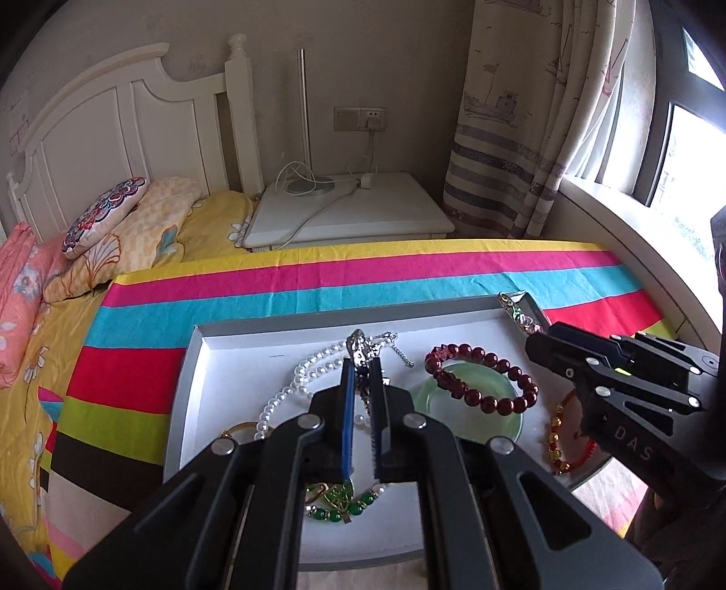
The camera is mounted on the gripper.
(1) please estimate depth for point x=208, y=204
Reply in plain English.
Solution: The z-distance from the camera to point x=208, y=204 is 77 cm.
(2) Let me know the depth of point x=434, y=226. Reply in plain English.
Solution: Point x=434, y=226 is at a depth of 68 cm.
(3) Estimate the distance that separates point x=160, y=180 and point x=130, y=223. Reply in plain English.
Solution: The real-world distance between point x=160, y=180 and point x=130, y=223 is approximately 25 cm.
